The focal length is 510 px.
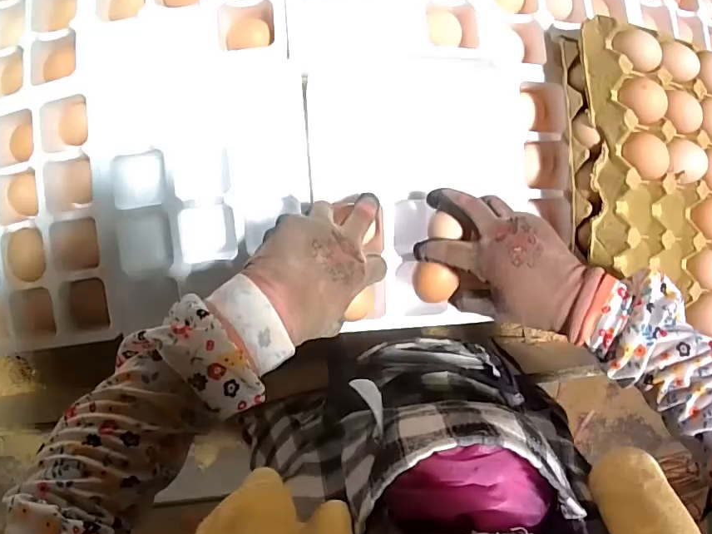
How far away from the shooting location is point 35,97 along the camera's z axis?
0.385m

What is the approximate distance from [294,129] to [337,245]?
142 mm

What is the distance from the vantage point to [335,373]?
45.8 centimetres

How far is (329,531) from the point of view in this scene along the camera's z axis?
211 millimetres

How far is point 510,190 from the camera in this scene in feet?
1.508

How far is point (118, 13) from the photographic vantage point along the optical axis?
1.269ft

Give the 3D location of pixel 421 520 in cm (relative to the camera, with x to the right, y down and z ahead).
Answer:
(3.5, 13.1, 24.1)

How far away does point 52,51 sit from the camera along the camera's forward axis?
39.6 centimetres

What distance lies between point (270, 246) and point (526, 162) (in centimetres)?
26.4

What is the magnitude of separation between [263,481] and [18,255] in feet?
1.149

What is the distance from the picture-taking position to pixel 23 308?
1.327 ft

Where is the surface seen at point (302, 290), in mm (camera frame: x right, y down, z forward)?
(-34, 15, 331)

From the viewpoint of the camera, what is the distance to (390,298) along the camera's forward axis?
0.456 m

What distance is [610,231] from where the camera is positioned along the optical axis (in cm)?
40.4

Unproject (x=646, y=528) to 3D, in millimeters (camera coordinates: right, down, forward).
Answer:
(140, 118, 190)
